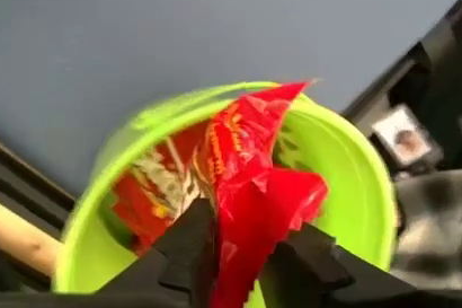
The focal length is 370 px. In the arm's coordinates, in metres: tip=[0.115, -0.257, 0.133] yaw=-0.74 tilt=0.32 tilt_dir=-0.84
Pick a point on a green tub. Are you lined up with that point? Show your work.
Green tub: pixel (362, 183)
Going straight down, the gripper lands at: (143, 106)
Offset right in the picture ~ 0.081 m
Offset up in the picture ~ -0.017 m
Picture right, in the arm's axes = (cos(yaw), sin(yaw)) = (cos(-0.74), sin(-0.74)) = (0.738, -0.674)
Picture up, in the arm's axes = (-sin(yaw), cos(yaw)) = (0.674, 0.738)
Move = offset right * picture right + offset up * picture up = 0.081 * (0.738, -0.674) + (-0.017) * (0.674, 0.738) = (0.048, -0.067) m
Goal = tip + move = (0.115, -0.257) + (0.048, -0.067) = (0.163, -0.324) m
Length of the move = sqrt(0.048**2 + (-0.067)**2) = 0.082 m
Lined up (within 0.02 m)? 0.082 >= 0.02, so no
